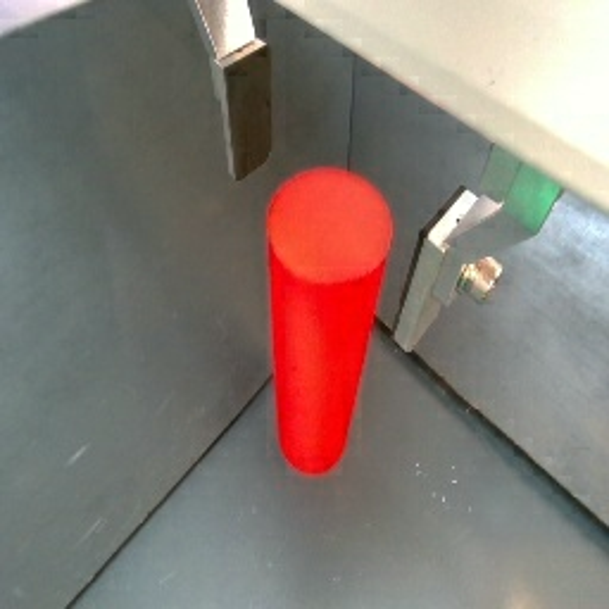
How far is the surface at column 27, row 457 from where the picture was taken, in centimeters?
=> About 19.5 centimeters.
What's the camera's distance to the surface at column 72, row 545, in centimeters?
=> 20.8 centimeters, roughly.
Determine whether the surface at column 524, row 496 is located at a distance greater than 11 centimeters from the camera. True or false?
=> true
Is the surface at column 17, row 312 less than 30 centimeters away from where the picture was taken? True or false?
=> true
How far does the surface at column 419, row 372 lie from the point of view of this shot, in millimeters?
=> About 290 millimeters.
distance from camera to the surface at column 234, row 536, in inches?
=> Roughly 9.2 inches.
